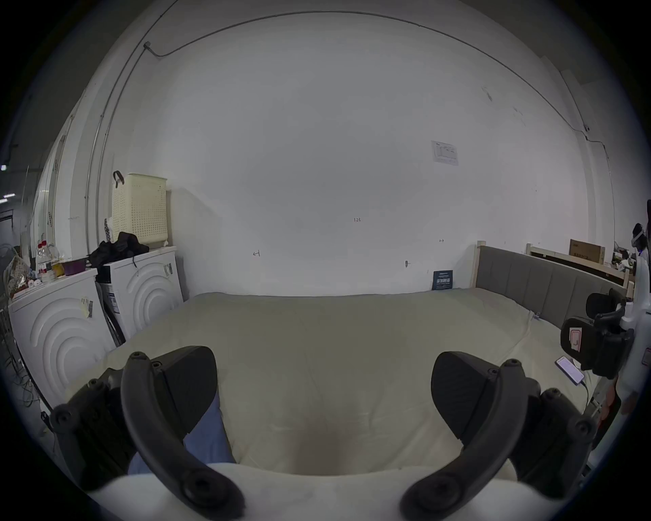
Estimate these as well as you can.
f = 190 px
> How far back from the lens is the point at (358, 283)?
About 122.9 cm.
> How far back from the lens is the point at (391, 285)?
About 123.6 cm.
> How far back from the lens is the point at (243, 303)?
About 104.1 cm.
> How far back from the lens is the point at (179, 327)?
About 70.6 cm.
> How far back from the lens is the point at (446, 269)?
About 122.2 cm.
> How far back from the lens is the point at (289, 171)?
About 109.2 cm.
